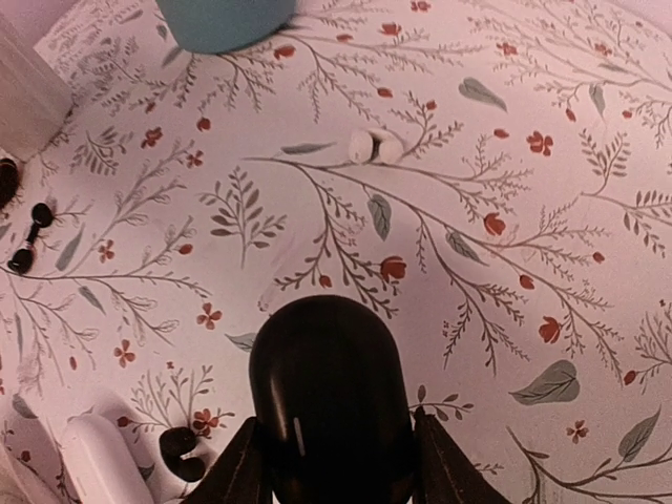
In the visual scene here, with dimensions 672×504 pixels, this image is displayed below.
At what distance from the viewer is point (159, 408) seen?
0.480 ft

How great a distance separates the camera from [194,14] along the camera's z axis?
0.186 m

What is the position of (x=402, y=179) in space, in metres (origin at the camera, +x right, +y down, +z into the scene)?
(0.032, -0.035, 0.171)

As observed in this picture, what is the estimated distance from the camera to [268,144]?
18.9cm

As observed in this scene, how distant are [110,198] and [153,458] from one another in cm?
15.3

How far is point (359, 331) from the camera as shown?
3.25 inches

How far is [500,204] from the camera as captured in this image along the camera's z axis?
0.526 ft

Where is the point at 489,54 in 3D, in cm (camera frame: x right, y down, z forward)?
(9.9, -12.8, 19.5)

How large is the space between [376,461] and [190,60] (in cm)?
27.4

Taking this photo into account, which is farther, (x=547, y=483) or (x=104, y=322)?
(x=104, y=322)

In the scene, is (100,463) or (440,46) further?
(440,46)

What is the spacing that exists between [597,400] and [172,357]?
0.657ft

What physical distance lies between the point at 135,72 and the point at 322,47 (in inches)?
6.18

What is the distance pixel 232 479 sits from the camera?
0.062 m

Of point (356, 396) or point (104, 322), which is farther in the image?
point (104, 322)

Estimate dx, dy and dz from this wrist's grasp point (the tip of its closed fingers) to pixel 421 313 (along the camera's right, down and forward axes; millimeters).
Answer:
(34, -25, 55)

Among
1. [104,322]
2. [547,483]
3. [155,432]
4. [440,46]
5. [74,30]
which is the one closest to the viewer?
[547,483]

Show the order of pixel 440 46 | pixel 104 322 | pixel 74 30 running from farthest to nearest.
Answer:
1. pixel 74 30
2. pixel 440 46
3. pixel 104 322

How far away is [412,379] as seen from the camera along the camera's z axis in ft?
0.457

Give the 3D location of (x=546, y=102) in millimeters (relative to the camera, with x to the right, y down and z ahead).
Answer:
(126, -89, 178)

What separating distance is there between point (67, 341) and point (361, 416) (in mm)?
186

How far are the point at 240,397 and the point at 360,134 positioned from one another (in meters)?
0.133

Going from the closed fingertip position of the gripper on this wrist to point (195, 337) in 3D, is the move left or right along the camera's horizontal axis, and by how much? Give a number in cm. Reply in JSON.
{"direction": "left", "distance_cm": 6.8}

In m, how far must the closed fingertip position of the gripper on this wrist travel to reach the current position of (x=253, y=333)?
0.074

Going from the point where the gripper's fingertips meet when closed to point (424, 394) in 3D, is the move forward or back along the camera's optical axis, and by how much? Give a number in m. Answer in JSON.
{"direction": "forward", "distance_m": 0.043}

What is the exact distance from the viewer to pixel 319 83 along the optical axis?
0.200m

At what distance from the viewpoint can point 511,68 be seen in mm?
189
